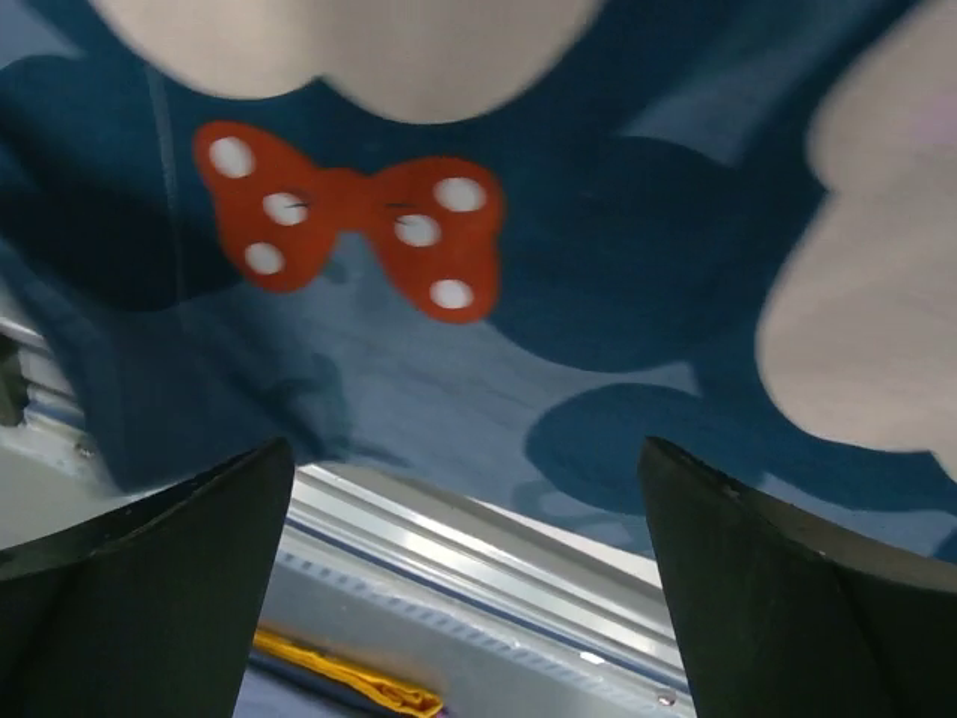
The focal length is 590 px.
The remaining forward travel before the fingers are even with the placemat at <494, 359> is 2.9 cm.
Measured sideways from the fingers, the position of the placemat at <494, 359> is 0.8 cm right.
